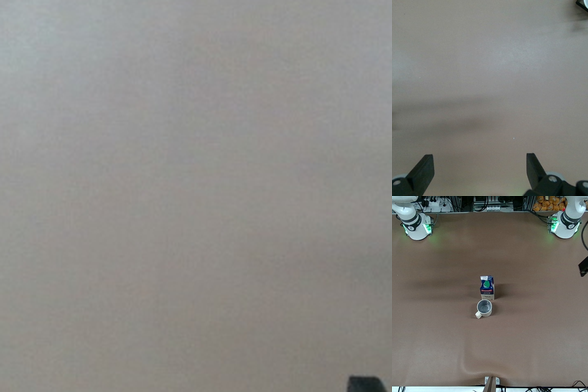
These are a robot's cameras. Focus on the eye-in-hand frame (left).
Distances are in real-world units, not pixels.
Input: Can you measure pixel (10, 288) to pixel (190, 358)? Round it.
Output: 8 inches.
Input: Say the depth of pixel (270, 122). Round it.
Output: 24 inches.
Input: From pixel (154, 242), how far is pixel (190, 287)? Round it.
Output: 2 inches.
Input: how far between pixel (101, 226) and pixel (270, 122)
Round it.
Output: 8 inches.
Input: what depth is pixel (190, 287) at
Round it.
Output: 25 inches.
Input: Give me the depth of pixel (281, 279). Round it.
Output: 25 inches.
